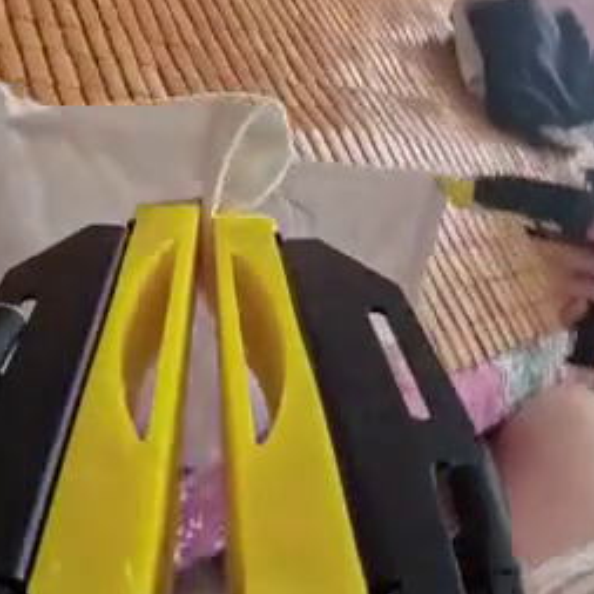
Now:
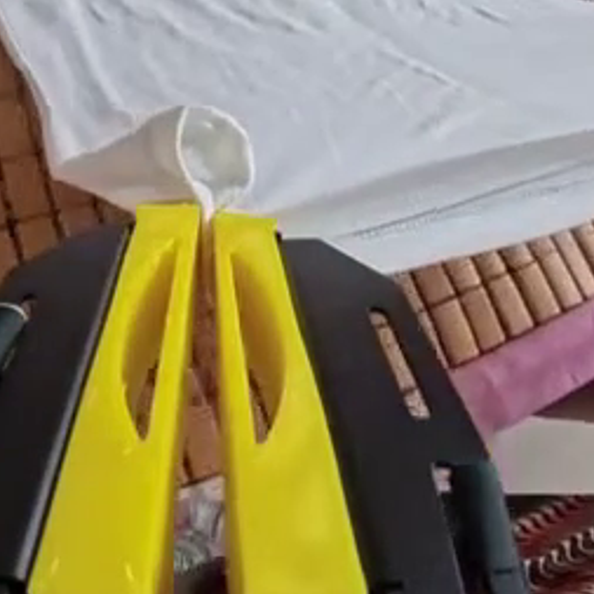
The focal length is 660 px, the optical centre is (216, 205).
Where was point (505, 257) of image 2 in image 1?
hidden
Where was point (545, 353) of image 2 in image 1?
hidden
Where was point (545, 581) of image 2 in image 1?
out of view
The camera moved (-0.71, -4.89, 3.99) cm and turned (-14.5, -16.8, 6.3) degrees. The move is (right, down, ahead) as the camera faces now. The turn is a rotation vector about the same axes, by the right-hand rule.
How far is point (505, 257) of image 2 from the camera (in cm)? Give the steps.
Same point in image 1: hidden, so can't triangulate
Depth ~ 40.7 cm
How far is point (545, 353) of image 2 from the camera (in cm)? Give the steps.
Same point in image 1: hidden, so can't triangulate
Depth ~ 39.5 cm
